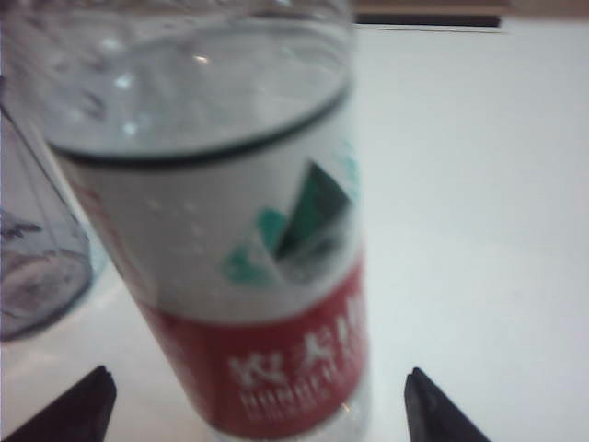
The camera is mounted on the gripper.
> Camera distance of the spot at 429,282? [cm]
20.1 cm.
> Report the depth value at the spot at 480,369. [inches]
6.5 in.
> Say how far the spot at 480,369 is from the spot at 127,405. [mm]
143 mm.
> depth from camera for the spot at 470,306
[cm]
18.8 cm.
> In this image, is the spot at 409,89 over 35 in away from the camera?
No.
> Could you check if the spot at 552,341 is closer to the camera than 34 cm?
Yes.
